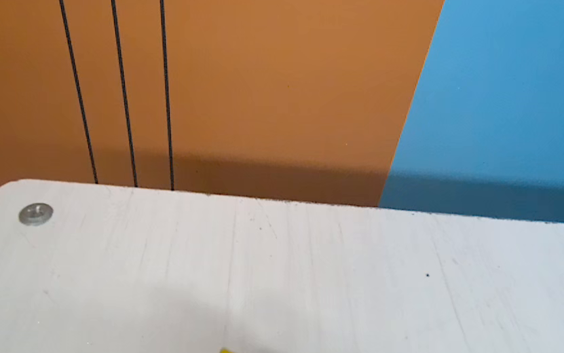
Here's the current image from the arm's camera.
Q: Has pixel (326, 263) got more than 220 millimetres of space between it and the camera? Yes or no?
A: No.
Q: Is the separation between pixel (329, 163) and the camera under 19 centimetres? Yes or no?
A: No.
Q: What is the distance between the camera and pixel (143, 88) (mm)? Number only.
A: 378
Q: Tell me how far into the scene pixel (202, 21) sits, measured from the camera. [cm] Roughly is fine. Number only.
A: 35
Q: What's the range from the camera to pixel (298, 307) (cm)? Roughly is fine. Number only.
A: 15
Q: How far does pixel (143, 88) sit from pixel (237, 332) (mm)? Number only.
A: 281
